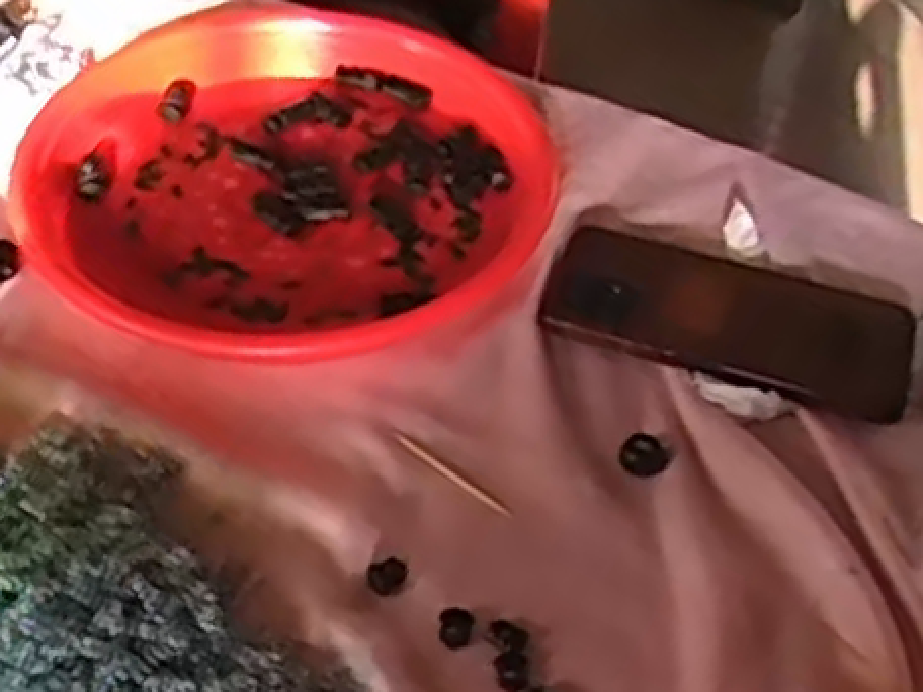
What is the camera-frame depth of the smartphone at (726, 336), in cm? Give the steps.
Edges: (549, 272), (910, 372)
Actual size across the view: about 17.2 cm
Size in pixels = sqrt((910 - 549)^2 + (372 - 272)^2) = 375 px
Focal length: about 1230 px
Distance from the camera = focal length * actual size / size in pixels = 1230 * 17.2 / 375 = 56.4 cm
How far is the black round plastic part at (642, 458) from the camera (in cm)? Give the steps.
Edges: (617, 455), (673, 455)
Actual size across the view: about 2.3 cm
Size in pixels = 673 - 617 = 56 px
Distance from the camera = focal length * actual size / size in pixels = 1230 * 2.3 / 56 = 50.5 cm
